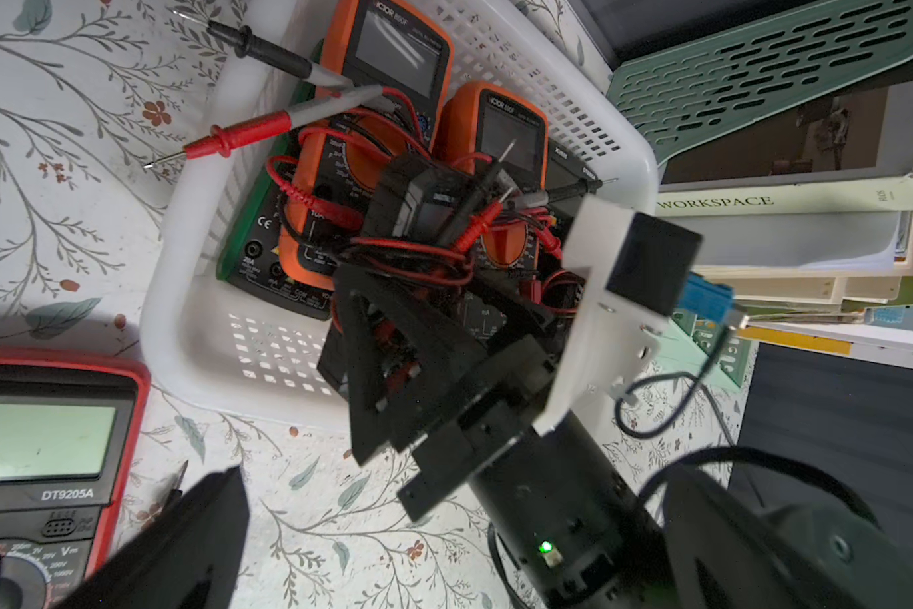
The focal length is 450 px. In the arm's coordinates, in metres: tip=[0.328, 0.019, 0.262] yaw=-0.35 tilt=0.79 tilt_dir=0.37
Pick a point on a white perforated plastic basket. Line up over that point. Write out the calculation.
White perforated plastic basket: at (230, 352)
Where the gripper would land: (242, 343)
Gap right in the picture ≈ -0.008 m
Gap up in the picture ≈ -0.001 m
Picture right, in the arm's axes = (cos(yaw), sin(yaw)) = (cos(-0.35), sin(-0.35)) = (0.939, -0.343)
Picture up, in the arm's axes = (-sin(yaw), cos(yaw)) = (0.343, 0.939)
Move = gap right · picture right + gap up · picture up = -0.008 · (0.939, -0.343) + (-0.001) · (0.343, 0.939) = (-0.008, 0.002) m
Target = tip + move = (0.328, 0.019) + (-0.008, 0.002) = (0.320, 0.021) m
Length of the move = √((-0.008)² + 0.002²) = 0.008 m
Lined up already (within 0.02 m)? 0.008 < 0.02, so yes
